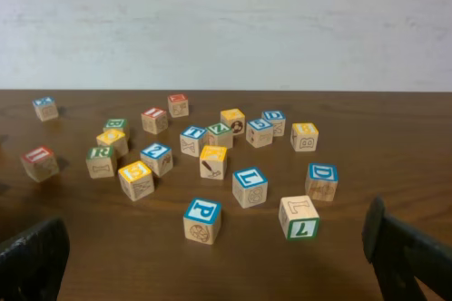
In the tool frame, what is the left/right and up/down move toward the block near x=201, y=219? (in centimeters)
left by 1.3 centimeters and down by 11.7 centimeters
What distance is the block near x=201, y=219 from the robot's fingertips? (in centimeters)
roughly 19.1 centimeters
